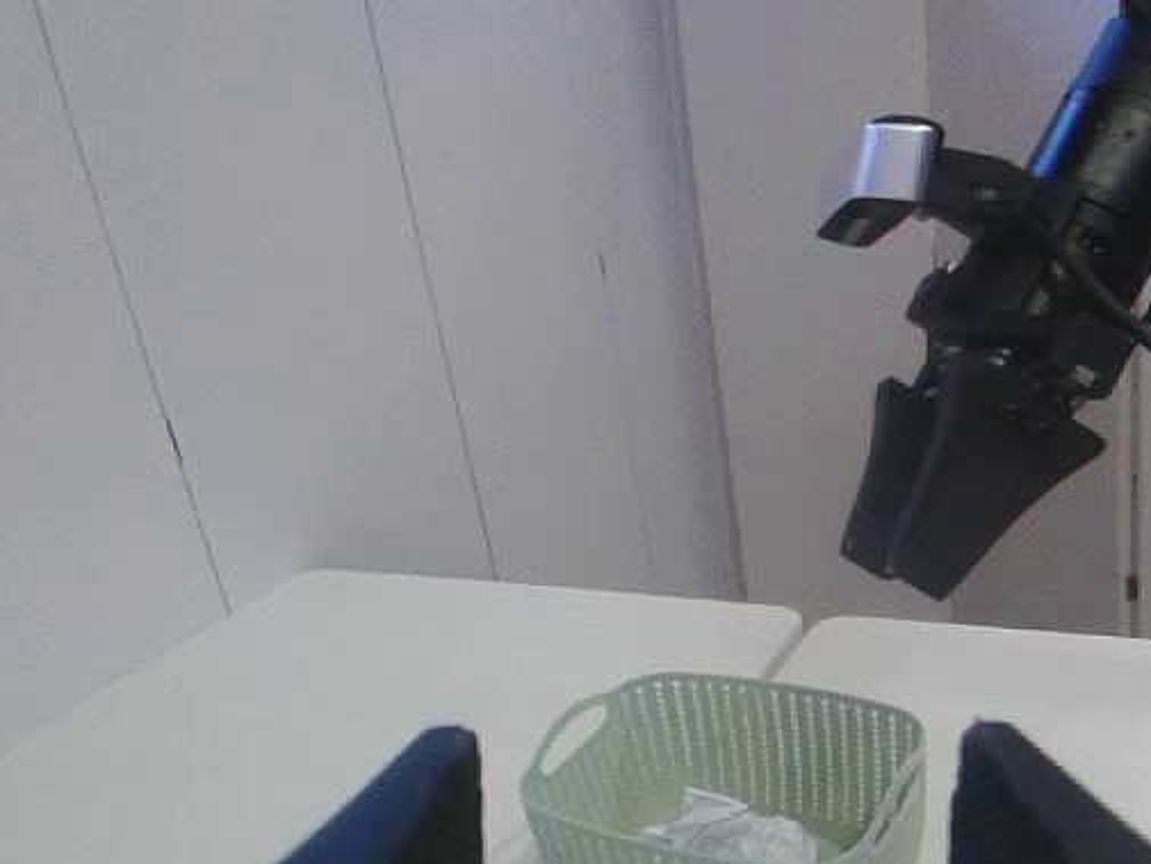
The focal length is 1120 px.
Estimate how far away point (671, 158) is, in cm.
195.1
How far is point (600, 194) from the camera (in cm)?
175.1
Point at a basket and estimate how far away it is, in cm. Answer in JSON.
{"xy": [833, 762], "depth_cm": 66.9}
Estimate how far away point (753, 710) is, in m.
0.694
